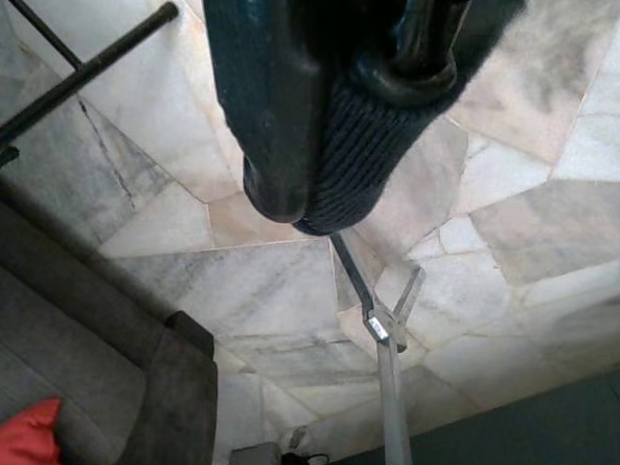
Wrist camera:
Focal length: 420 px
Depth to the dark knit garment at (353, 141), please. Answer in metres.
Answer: About 0.067 metres
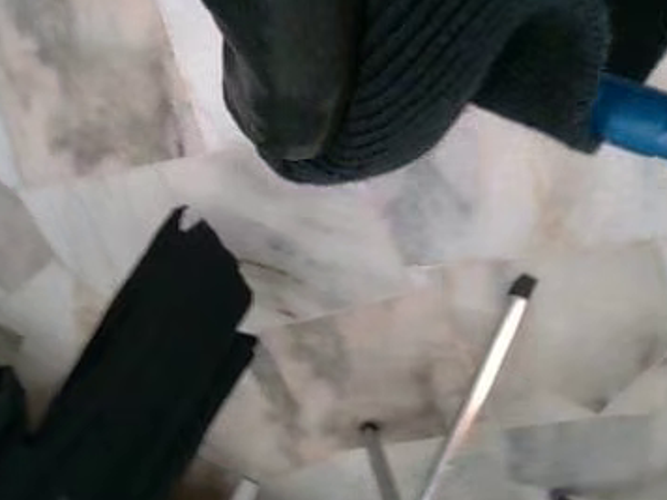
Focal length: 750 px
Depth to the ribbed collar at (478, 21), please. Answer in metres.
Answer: About 0.065 metres
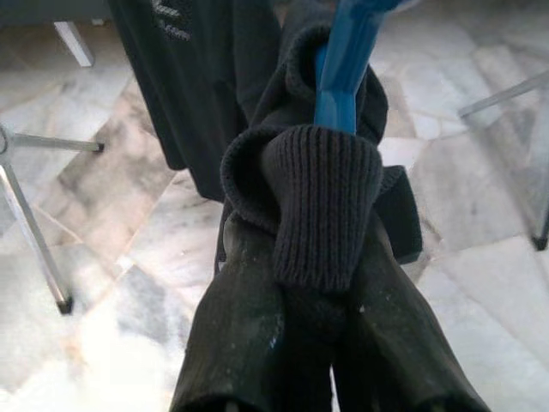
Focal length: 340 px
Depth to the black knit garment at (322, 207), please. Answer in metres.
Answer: About 0.058 metres
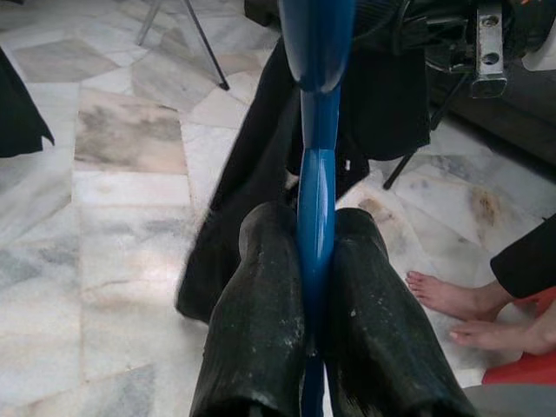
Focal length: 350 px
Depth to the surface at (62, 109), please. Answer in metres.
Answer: About 1.051 metres
